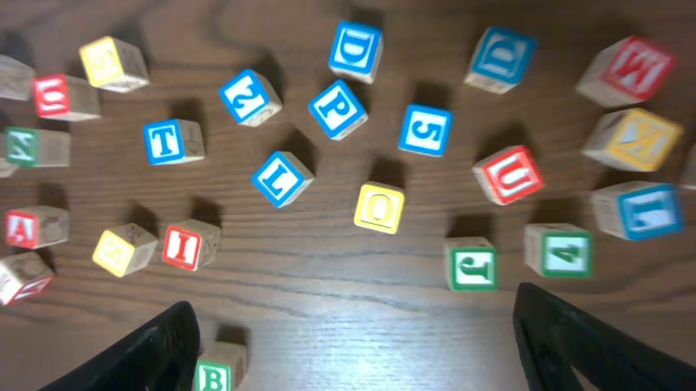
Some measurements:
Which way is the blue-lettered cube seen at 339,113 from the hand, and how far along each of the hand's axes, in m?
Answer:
left by 0.004 metres, up by 0.021 metres and forward by 0.171 metres
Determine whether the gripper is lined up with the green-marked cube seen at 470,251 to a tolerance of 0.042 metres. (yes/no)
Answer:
no
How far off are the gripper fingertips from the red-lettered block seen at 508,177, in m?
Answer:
around 0.177 metres
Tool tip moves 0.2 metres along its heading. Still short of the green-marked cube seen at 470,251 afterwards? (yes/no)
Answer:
no
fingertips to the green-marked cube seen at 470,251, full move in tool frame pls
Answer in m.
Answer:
right by 0.084 metres, down by 0.063 metres and forward by 0.129 metres
